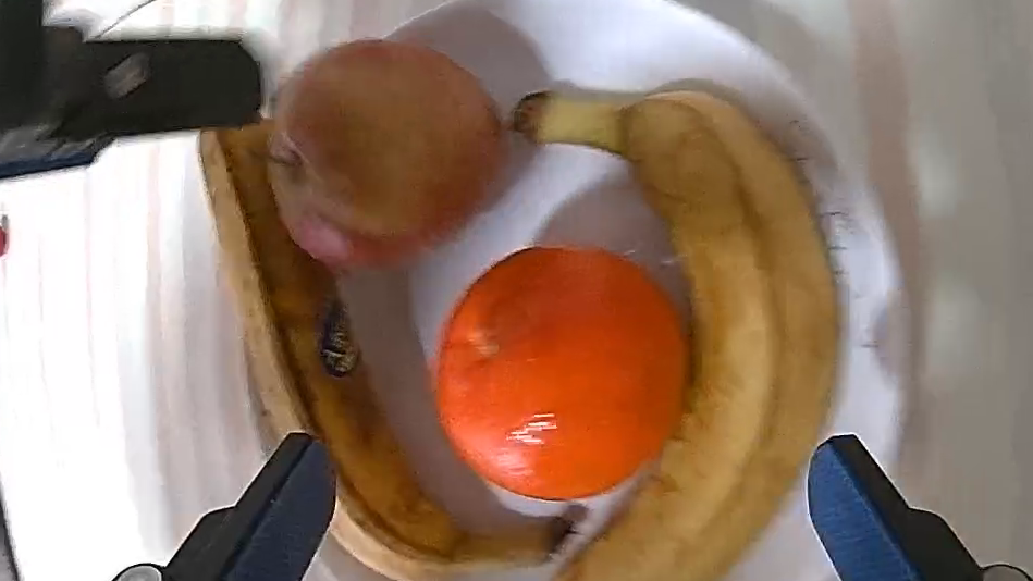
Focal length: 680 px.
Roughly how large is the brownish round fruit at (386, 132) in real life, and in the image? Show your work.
Physical span ~ 5.7 cm
Edges: (376, 41), (400, 259)
Span in pixels = sqrt((400 - 376)**2 + (259 - 41)**2) = 219 px
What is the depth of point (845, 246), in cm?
15.2
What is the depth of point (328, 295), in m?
0.200
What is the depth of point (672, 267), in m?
0.188
